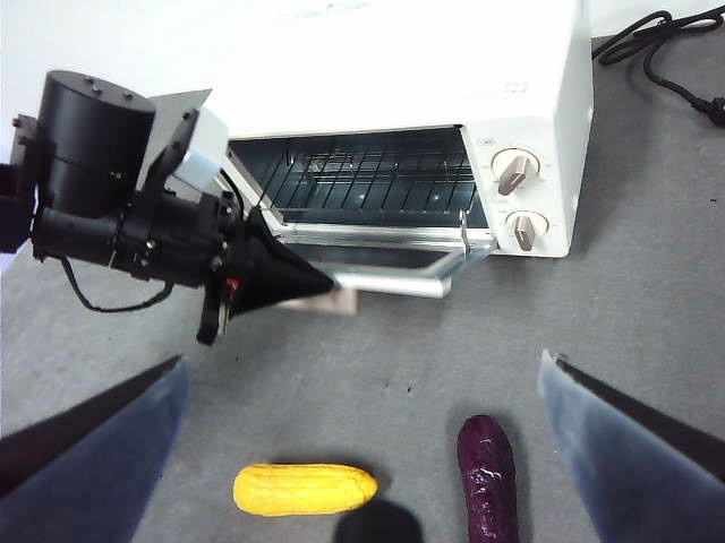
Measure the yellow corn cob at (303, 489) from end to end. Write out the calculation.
Real size ~ 12.9 cm
Opposite edges: (233, 489), (376, 489)
Size in the image = 376 - 233 = 143 px
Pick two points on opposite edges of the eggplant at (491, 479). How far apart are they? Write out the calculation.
Real size ~ 4.0 cm
Opposite edges: (463, 483), (515, 476)
Size in the image = sqrt((515 - 463)**2 + (483 - 476)**2) = 52 px
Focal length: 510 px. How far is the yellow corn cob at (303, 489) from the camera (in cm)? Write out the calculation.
Distance = focal length * real size / size in the image = 510 * 12.9 / 143 = 46.0 cm
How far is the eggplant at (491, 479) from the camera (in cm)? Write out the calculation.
Distance = focal length * real size / size in the image = 510 * 4.0 / 52 = 39.2 cm
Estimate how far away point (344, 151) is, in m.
0.67
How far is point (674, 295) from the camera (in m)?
0.46
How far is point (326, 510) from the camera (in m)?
0.43
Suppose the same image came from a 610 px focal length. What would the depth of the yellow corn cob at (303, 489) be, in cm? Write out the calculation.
Distance = focal length * real size / size in the image = 610 * 12.9 / 143 = 55.0 cm
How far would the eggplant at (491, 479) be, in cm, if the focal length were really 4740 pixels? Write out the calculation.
Distance = focal length * real size / size in the image = 4740 * 4.0 / 52 = 364.6 cm
